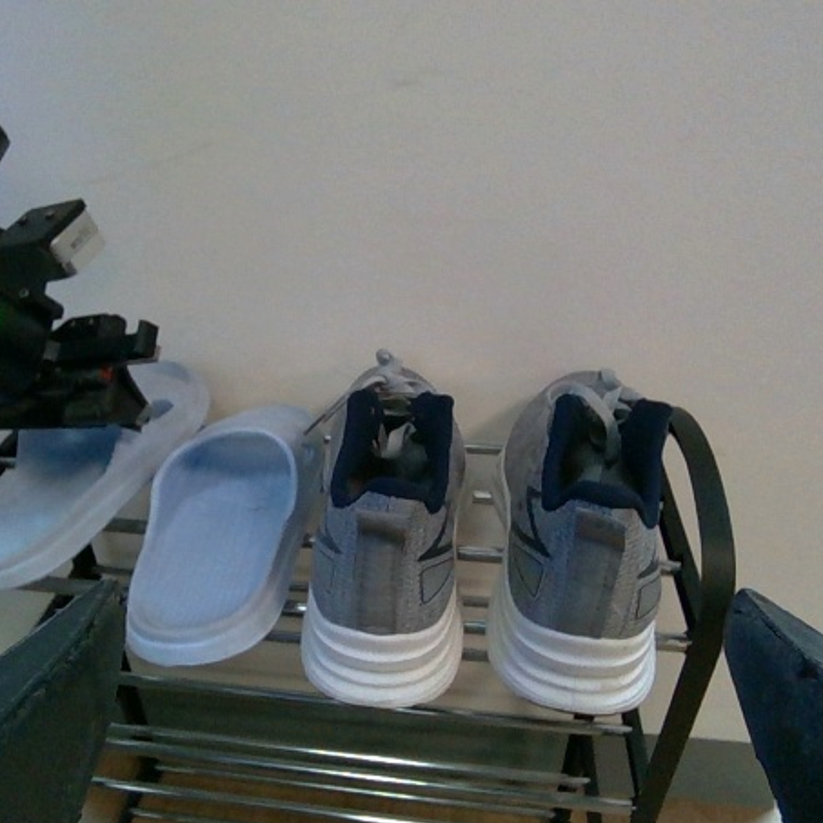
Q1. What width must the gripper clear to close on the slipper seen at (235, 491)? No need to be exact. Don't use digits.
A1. Ten centimetres.

